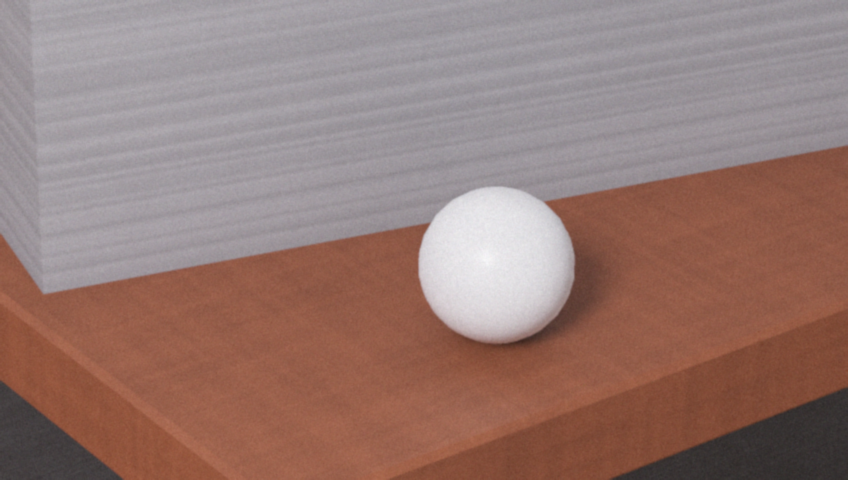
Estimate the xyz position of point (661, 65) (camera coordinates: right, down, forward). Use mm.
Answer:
(71, -52, 968)

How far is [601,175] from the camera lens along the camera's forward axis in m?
0.977

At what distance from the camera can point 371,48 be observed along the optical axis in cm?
92.5

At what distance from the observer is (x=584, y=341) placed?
89.5 cm

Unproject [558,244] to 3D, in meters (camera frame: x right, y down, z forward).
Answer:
(0.036, 0.001, 0.876)

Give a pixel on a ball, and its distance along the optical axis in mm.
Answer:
(496,265), 867 mm

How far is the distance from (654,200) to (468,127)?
6.5cm

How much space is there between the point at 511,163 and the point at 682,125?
57 millimetres

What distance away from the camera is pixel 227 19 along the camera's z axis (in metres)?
0.902

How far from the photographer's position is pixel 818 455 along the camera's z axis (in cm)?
217.8

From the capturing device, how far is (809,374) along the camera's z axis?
91.9 centimetres

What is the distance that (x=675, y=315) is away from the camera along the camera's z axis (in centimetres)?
90.9

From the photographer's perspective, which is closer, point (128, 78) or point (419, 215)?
point (128, 78)

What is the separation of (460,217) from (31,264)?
131 mm

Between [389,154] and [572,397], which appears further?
[389,154]

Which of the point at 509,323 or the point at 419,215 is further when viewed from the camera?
the point at 419,215

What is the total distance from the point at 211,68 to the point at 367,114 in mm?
53

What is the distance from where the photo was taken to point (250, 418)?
855mm
